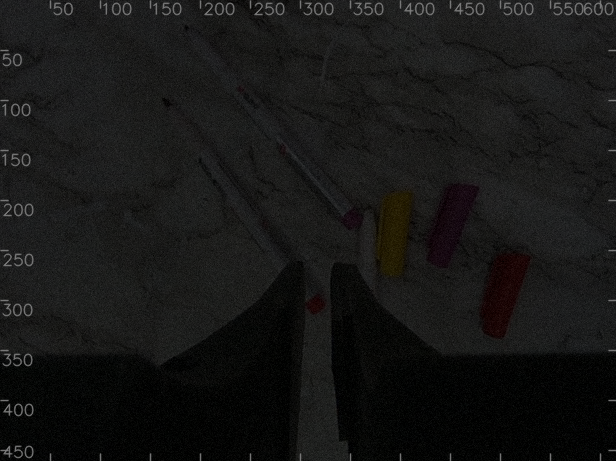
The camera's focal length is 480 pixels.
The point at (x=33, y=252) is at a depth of 11.0 in.
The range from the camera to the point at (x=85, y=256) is 10.8 in.
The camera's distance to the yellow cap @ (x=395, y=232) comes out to 8.8 in.
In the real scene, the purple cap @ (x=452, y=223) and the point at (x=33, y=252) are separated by 9.1 in, point to point.
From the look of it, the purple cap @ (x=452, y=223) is 8.5 in from the camera.
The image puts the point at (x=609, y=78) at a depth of 8.0 in.
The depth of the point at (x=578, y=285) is 8.5 in.
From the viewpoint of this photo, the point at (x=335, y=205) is 9.0 in away.
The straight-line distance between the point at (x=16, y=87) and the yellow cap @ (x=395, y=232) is 8.8 in.
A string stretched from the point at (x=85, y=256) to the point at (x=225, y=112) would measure 4.5 in.
